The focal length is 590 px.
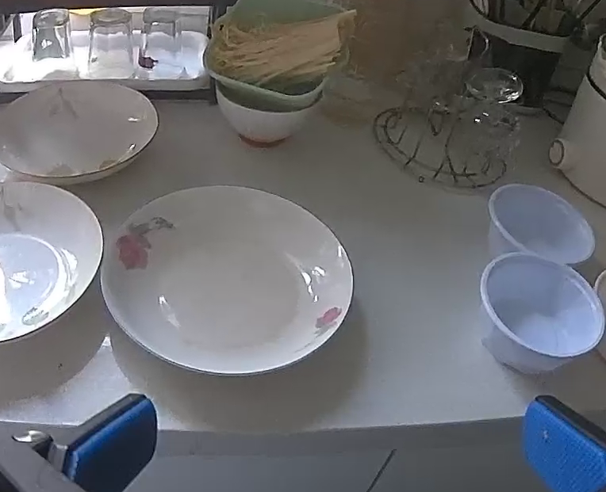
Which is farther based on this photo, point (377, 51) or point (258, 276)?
point (377, 51)

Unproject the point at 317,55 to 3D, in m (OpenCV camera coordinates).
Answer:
(0.013, -0.189, 0.570)

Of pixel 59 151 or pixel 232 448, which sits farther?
pixel 59 151

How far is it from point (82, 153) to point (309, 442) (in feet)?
1.277

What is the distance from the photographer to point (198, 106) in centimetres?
70.2

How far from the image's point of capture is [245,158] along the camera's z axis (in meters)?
0.639

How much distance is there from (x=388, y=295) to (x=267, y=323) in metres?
0.118

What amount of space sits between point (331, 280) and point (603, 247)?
1.167 ft

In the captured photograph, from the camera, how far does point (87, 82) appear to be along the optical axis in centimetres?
64.6

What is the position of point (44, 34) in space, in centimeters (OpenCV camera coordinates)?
(-33.0, -26.8, 67.1)

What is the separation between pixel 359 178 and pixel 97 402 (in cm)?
37.2

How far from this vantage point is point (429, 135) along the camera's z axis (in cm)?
73.0

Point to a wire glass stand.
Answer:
(450, 123)

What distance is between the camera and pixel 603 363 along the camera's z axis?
502mm

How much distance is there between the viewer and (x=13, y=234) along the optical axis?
50.3cm

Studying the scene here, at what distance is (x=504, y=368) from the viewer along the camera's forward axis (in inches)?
19.04

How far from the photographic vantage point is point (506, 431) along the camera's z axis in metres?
0.455

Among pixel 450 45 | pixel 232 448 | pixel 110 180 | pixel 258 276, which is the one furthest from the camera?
pixel 450 45
